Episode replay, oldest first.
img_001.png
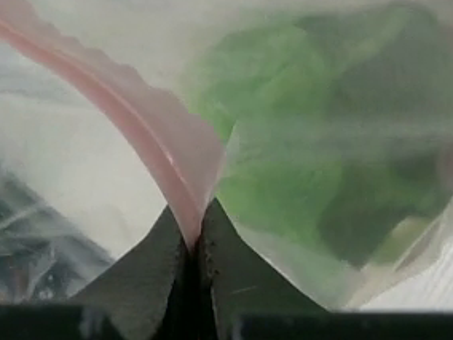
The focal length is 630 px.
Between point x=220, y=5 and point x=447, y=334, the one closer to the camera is point x=447, y=334.
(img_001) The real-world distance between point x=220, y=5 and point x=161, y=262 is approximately 420 mm.
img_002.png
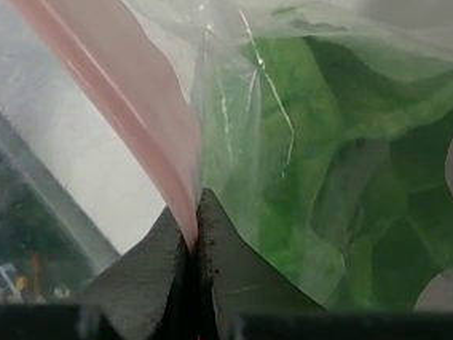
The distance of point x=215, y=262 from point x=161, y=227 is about 23 mm.
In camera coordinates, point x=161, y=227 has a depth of 120 mm.
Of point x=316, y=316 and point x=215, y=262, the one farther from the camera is point x=215, y=262.
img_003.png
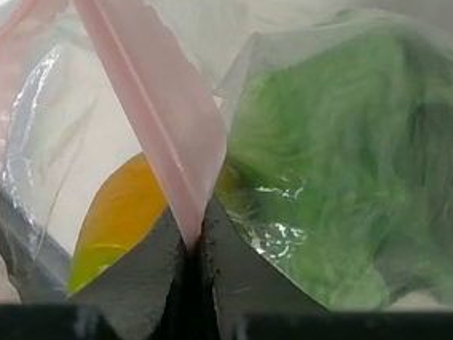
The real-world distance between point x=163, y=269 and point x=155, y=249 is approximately 10 mm.
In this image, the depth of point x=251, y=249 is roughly 108 mm.
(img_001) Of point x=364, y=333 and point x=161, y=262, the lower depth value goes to point x=364, y=333.
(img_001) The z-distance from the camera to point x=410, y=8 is 413 mm.
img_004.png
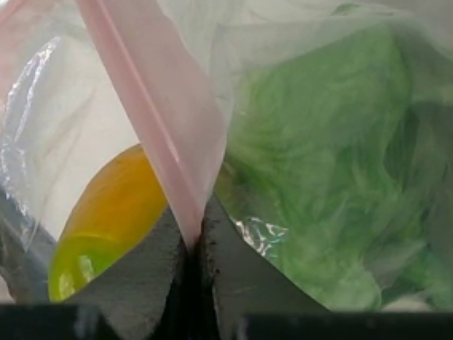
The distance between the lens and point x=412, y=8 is 369 mm.
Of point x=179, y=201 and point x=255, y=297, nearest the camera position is point x=255, y=297.
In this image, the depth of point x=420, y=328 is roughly 34 mm.
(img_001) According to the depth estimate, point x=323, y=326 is 34 mm from the camera.
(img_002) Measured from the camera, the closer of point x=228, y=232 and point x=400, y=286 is point x=228, y=232.
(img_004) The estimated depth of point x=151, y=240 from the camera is 111 mm.
